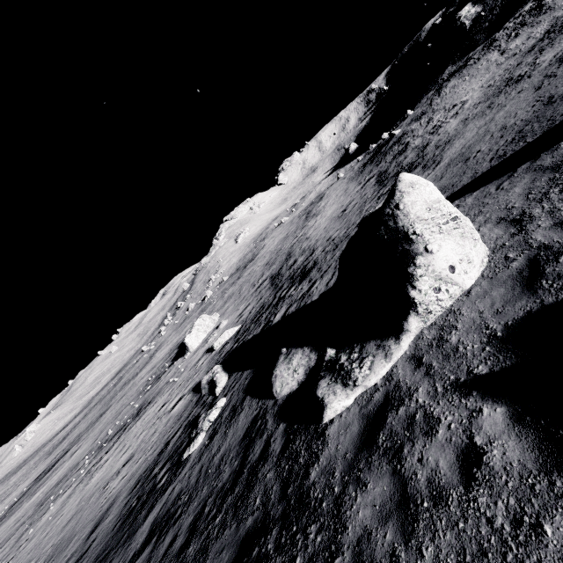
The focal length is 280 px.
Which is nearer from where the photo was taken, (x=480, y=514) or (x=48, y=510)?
(x=480, y=514)

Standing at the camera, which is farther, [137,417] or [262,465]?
[137,417]

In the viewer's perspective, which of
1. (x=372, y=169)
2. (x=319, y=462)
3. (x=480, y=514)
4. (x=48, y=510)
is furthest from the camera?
(x=372, y=169)

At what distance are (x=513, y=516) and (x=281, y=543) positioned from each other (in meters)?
4.14

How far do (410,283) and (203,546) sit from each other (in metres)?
8.43

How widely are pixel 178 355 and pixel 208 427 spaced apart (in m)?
27.7

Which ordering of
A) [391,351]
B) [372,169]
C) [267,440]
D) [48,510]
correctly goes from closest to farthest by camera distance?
[391,351], [267,440], [48,510], [372,169]

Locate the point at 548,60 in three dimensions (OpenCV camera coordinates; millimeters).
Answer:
(16909, -14012, 17828)

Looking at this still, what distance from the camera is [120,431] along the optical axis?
27016mm

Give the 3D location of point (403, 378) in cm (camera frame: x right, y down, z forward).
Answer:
(261, 208, 603)

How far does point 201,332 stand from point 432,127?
121 ft

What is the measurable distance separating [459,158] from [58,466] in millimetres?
52184

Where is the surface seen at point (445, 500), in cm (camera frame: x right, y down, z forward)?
(220, 295, 378)

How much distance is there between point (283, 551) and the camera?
5191 mm

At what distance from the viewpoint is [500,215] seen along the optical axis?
7871 millimetres

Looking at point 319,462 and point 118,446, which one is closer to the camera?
point 319,462

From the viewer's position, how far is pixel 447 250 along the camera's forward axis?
6.64 m

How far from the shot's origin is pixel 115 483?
56.9 feet

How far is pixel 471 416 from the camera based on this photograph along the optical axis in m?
4.34

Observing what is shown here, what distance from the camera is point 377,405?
602 cm

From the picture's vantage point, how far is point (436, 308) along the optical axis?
21.6 feet

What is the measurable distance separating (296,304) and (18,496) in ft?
168

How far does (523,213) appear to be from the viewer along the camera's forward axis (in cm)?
714
